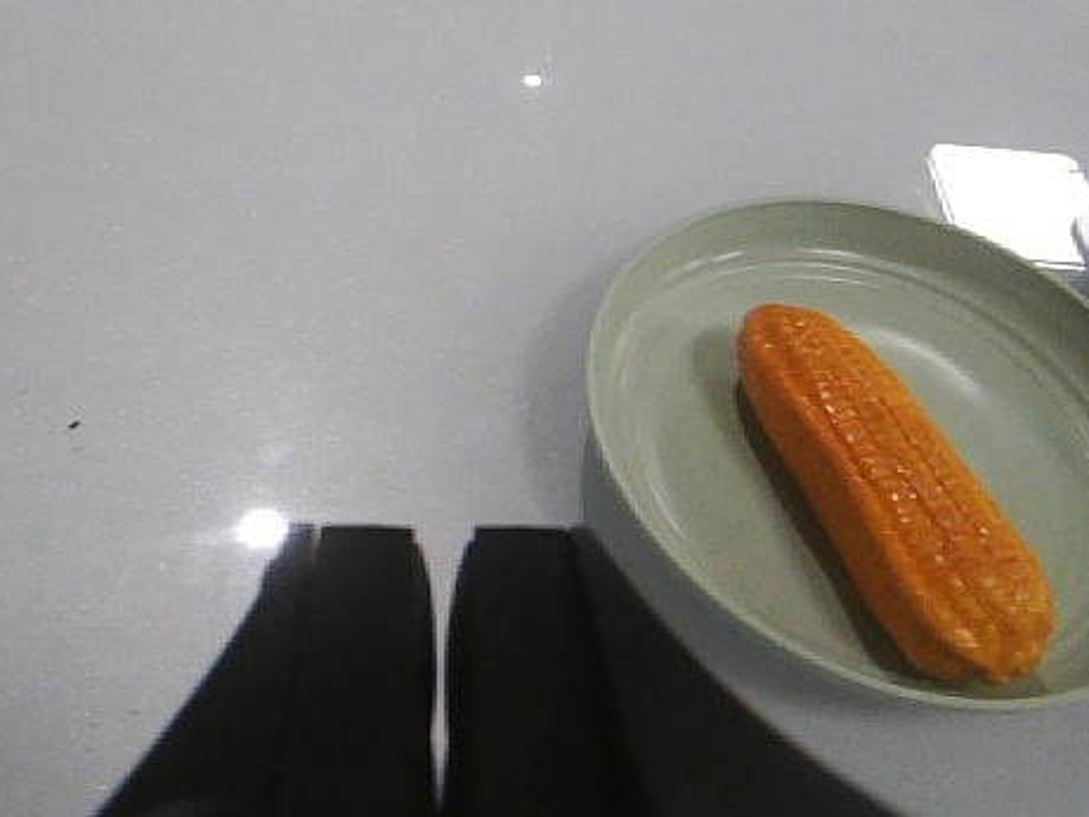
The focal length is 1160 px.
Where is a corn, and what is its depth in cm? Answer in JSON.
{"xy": [941, 565], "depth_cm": 31.8}
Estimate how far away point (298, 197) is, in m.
0.454
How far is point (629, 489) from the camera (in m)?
0.344
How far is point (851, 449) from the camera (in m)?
0.345
